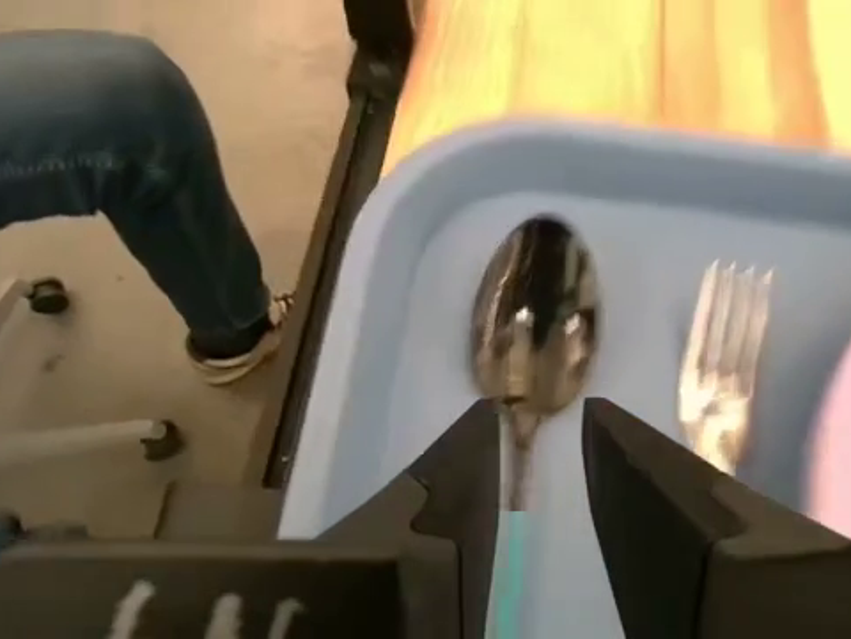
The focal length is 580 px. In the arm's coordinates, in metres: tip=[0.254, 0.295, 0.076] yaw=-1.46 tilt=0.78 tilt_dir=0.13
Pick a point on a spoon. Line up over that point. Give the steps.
Spoon: pixel (532, 320)
Going straight down, the gripper lands at: (520, 483)
Error right in the picture ≈ 0.004 m
Error up in the picture ≈ 0.046 m
Picture right, in the arm's axes = (cos(yaw), sin(yaw)) = (cos(-1.46), sin(-1.46)) = (0.111, -0.994)
Picture up, in the arm's axes = (-sin(yaw), cos(yaw)) = (0.994, 0.111)
Move = error right × picture right + error up × picture up = 0.004 × (0.111, -0.994) + 0.046 × (0.994, 0.111) = (0.046, 0.001) m
New position = tip + move = (0.254, 0.295) + (0.046, 0.001) = (0.300, 0.296) m
Length of the move = √(0.046² + 0.001²) = 0.046 m
Already lined up (within 0.02 m)? 0.046 ≥ 0.02, so no
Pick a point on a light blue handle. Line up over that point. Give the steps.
Light blue handle: pixel (516, 551)
Going straight down, the gripper lands at: (520, 483)
Error right in the picture ≈ -0.001 m
Error up in the picture ≈ -0.020 m
Picture right, in the arm's axes = (cos(yaw), sin(yaw)) = (cos(-1.46), sin(-1.46)) = (0.111, -0.994)
Picture up, in the arm's axes = (-sin(yaw), cos(yaw)) = (0.994, 0.111)
Move = error right × picture right + error up × picture up = -0.001 × (0.111, -0.994) + (-0.020) × (0.994, 0.111) = (-0.020, -0.001) m
New position = tip + move = (0.254, 0.295) + (-0.020, -0.001) = (0.234, 0.294) m
Length of the move = √((-0.020)² + (-0.001)²) = 0.02002 m
Already lined up (within 0.02 m)? 0.02002 ≥ 0.02, so no
